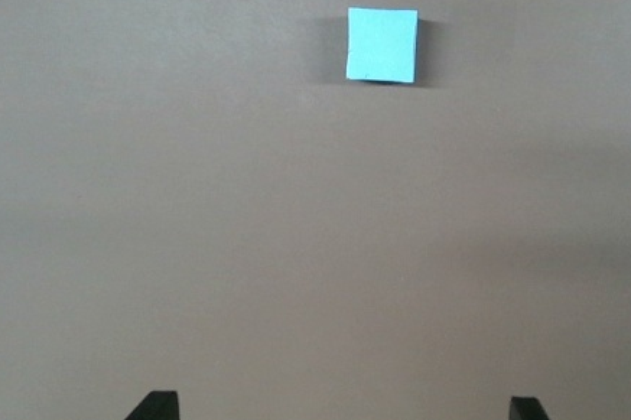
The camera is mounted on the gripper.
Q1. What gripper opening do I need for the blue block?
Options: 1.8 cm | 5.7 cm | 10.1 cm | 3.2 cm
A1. 5.7 cm

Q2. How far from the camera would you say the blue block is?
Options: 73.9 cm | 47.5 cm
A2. 47.5 cm

